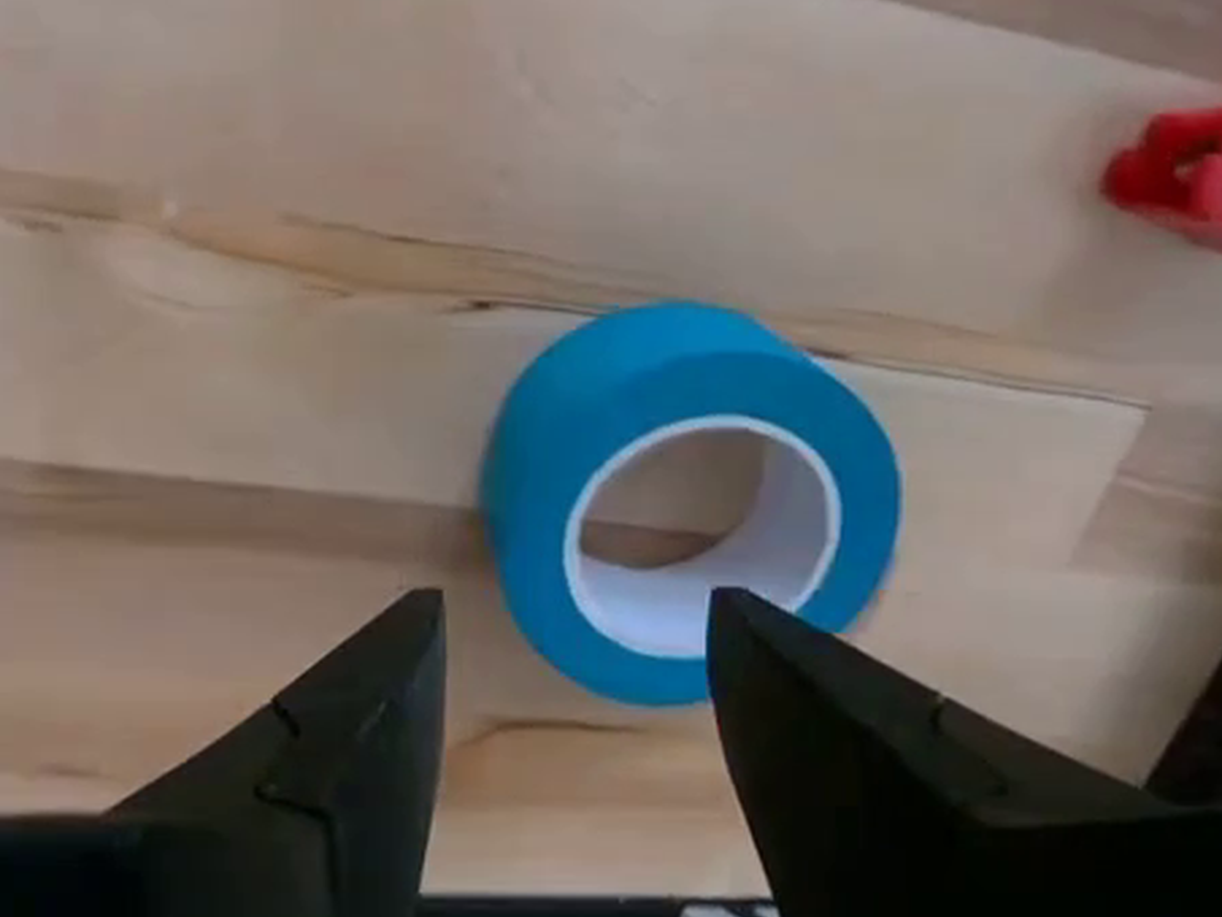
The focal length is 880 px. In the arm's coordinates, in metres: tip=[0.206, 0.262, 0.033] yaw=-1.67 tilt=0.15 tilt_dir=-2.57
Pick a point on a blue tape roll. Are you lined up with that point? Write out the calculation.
Blue tape roll: pixel (690, 499)
Spot straight below the gripper: (564, 533)
Offset right in the image: about 0.027 m
Offset up in the image: about -0.009 m, after correcting for the viewing angle (in raw pixels, the point is above the landing spot)
Image right, in the arm's axes = (cos(yaw), sin(yaw)) = (cos(-1.67), sin(-1.67)) = (-0.099, -0.995)
Image up, in the arm's axes = (-sin(yaw), cos(yaw)) = (0.995, -0.099)
Move = offset right * image right + offset up * image up = 0.027 * (-0.099, -0.995) + (-0.009) * (0.995, -0.099) = (-0.012, -0.026) m
Goal = tip + move = (0.206, 0.262) + (-0.012, -0.026) = (0.194, 0.236) m
Length of the move = sqrt((-0.012)^2 + (-0.026)^2) = 0.029 m
Lined up (within 0.02 m)? 0.029 >= 0.02, so no
